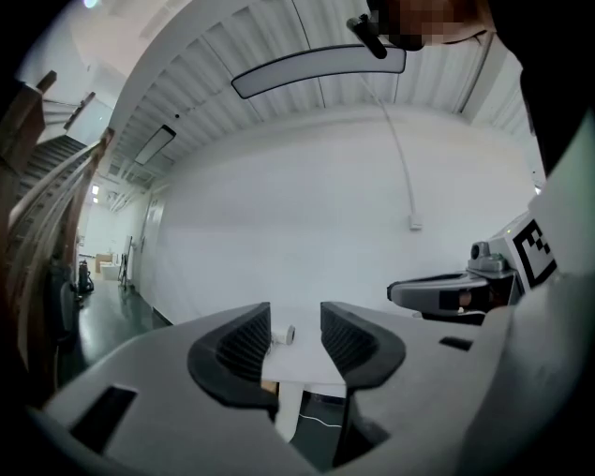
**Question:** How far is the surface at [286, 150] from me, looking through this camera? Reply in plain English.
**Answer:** Somewhere near 120.7 centimetres.

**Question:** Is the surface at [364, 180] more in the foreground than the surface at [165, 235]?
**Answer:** Yes

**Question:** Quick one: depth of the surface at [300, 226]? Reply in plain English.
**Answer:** About 101.9 centimetres from the camera.

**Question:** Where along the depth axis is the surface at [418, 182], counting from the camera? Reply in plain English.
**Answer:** Approximately 80.8 centimetres.

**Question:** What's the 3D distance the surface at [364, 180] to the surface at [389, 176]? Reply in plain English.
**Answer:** I get 19.7 centimetres.

